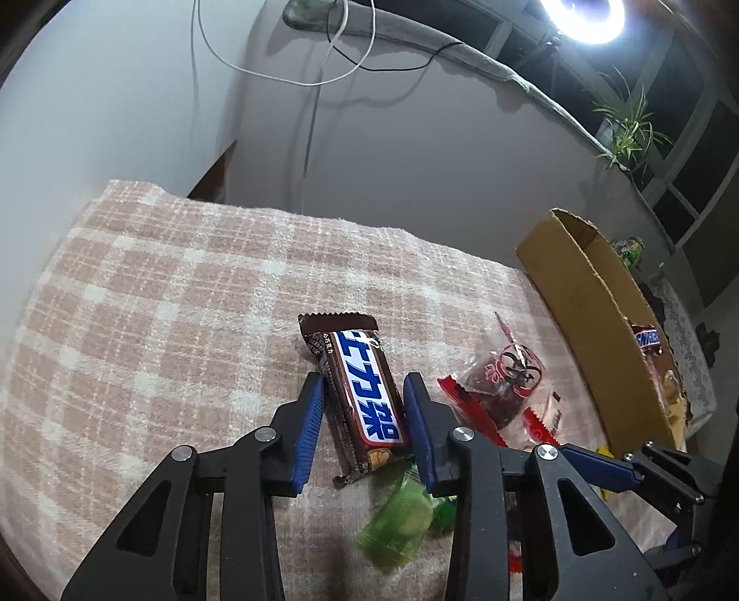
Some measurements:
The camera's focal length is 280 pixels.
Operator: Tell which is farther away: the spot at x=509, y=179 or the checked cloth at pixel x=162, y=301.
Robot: The farther one is the spot at x=509, y=179.
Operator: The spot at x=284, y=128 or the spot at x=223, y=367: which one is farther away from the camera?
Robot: I'd go with the spot at x=284, y=128.
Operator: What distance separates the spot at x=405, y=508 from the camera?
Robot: Close to 9.4 cm.
